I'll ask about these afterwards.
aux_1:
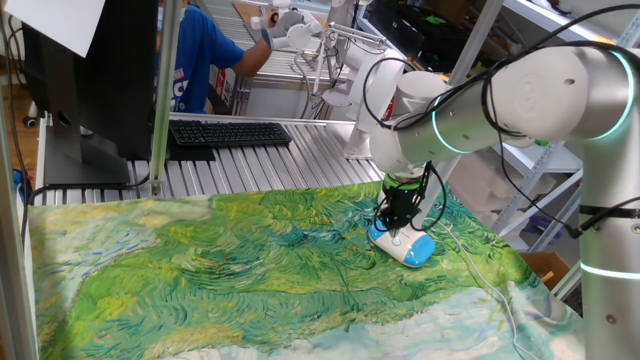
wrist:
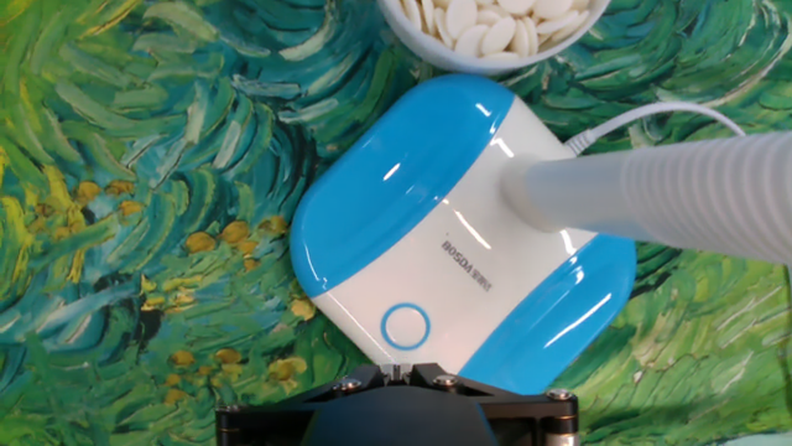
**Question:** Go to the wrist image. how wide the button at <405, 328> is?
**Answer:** about 2.6 cm

